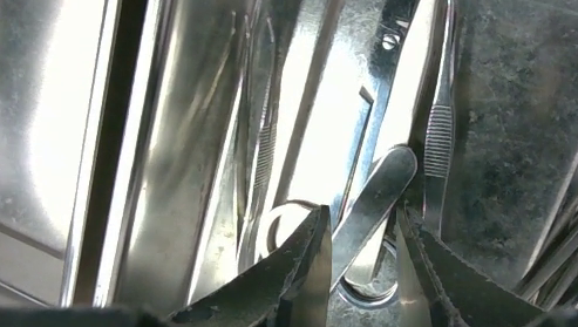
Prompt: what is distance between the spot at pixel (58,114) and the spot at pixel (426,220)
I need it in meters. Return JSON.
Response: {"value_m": 0.149}

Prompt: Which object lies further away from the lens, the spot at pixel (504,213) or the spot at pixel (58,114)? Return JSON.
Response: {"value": "spot at pixel (58,114)"}

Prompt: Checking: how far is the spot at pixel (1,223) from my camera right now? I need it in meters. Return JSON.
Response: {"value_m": 0.239}

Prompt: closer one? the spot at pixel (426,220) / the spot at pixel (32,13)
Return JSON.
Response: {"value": "spot at pixel (426,220)"}

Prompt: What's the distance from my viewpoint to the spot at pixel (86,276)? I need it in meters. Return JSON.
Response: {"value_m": 0.165}

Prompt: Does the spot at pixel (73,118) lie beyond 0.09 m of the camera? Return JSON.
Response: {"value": true}

